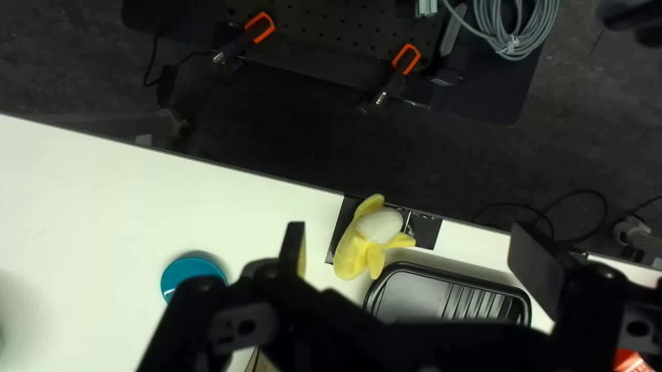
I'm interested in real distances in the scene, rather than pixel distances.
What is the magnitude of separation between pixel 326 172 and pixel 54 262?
891 mm

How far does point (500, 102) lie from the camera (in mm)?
558

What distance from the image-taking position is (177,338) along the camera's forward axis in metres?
0.088

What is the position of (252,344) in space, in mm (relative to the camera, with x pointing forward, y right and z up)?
(118, -25, -49)

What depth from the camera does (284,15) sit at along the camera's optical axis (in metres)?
0.527

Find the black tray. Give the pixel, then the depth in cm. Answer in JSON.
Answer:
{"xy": [414, 294], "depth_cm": 57.6}

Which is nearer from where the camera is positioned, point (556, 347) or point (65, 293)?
point (556, 347)

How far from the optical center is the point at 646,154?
133.6 cm

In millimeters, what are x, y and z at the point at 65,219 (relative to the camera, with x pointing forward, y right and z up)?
(557, -389, -47)

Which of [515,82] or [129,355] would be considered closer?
[515,82]

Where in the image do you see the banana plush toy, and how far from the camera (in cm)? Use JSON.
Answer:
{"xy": [354, 253], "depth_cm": 49.5}

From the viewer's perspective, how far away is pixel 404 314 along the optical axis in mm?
584

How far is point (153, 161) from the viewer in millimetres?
543

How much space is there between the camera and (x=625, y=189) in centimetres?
136.1

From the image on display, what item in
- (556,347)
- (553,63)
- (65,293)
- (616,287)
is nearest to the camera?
(556,347)

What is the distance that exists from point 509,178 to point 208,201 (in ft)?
3.696

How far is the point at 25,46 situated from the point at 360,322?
1645mm

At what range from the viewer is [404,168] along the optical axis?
1333mm

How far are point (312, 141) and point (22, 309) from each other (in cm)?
92.0
